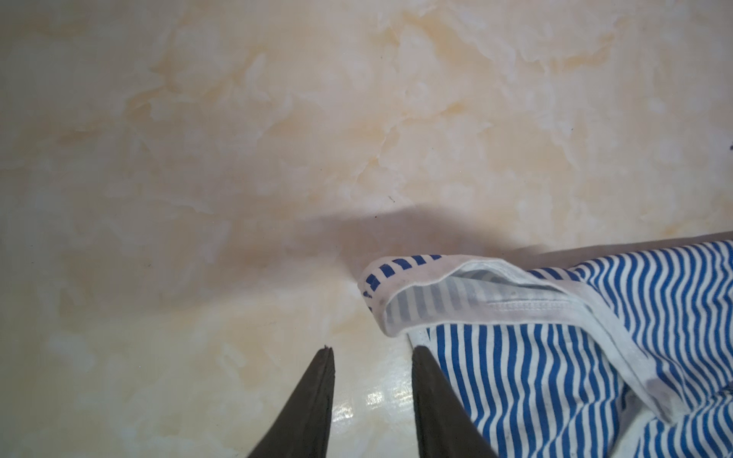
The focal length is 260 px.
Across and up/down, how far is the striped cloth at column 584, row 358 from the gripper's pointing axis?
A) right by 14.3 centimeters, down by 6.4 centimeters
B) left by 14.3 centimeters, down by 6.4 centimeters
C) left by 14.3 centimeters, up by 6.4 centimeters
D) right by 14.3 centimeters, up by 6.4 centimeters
A) right by 14.3 centimeters, down by 6.4 centimeters
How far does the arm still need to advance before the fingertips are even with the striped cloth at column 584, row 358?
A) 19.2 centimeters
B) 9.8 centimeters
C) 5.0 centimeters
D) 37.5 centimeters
C) 5.0 centimeters
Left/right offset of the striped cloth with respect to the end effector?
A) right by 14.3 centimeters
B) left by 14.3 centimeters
A) right by 14.3 centimeters
